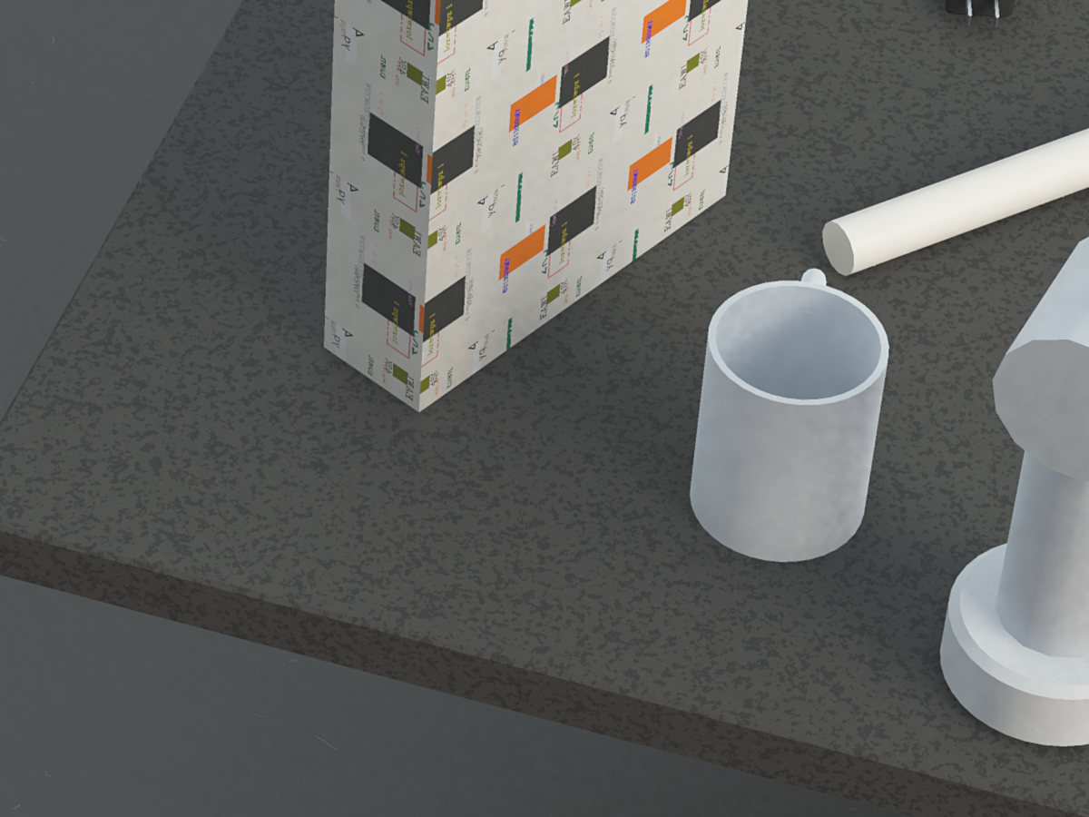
Between the surface at (482, 244) and the surface at (141, 653), which is further from where the shot was taken?
Answer:
The surface at (141, 653)
whether the mug at (779, 447) is farther from the viewer than the surface at (74, 783)
Write 1 for yes and 0 for no.
Answer:
0
Depth estimate for the surface at (1018, 181), please. Use m.
Answer:
1.91 m
What's the depth to the surface at (1069, 647) (m)?
Answer:
1.68 m
What distance separates the surface at (580, 274) from the camera (m)?
Answer:
1.86 m
Give me the range from the camera to the surface at (1045, 676). Use m.
Answer:
1.68 m
Taking depth into account, what's the distance between the mug at (779, 447) and the surface at (1069, 647) (m)?
Answer:
0.14 m
